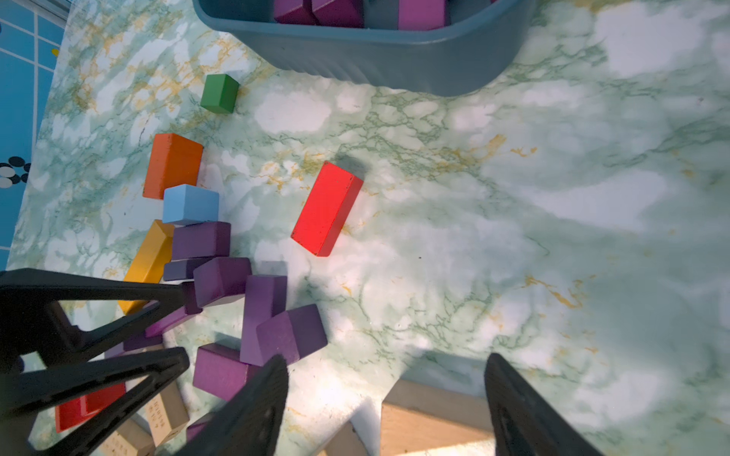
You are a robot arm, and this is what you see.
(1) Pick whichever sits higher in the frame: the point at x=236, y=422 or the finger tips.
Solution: In the frame, the finger tips appear higher than the point at x=236, y=422.
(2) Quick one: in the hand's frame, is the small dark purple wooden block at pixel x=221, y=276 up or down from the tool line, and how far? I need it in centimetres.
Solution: Go 3.1 centimetres down.
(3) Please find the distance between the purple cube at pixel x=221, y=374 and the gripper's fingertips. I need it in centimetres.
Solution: 16.9 centimetres from the fingertips.
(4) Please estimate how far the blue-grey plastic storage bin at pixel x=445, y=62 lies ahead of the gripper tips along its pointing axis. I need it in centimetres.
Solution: Roughly 8.7 centimetres ahead of the tips.
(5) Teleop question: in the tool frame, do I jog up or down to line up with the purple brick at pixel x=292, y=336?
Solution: Go down.
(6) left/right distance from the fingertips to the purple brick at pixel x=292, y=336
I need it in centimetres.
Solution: It comes to 5.5 centimetres left.
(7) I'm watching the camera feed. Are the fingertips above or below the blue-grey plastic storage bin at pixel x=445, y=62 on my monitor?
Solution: In the picture, the fingertips are below the blue-grey plastic storage bin at pixel x=445, y=62.
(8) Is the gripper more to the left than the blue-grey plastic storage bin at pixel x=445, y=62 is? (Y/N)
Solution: Y.
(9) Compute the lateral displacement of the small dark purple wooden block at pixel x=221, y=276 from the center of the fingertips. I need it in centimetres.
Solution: I'd say 12.0 centimetres left.
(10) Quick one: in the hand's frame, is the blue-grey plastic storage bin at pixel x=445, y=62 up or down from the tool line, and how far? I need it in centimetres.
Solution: You'd move 9.8 centimetres up.
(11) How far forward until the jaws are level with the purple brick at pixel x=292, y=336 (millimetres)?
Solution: Estimated 51 millimetres.
